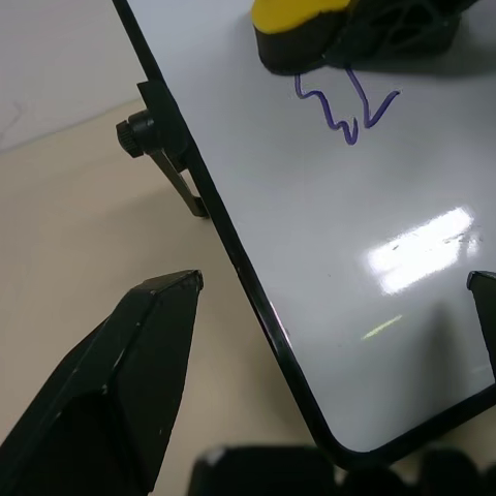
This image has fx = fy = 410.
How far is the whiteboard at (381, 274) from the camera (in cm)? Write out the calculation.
True span ~ 12.4 cm
Opposite edges: (381, 72), (381, 445)
Span in the image = 445 - 72 = 373 px
Depth = focal length * true span / span in the image = 410 * 12.4 / 373 = 13.6 cm
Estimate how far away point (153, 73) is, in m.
0.150
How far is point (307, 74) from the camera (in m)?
0.149
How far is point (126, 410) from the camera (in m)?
0.063
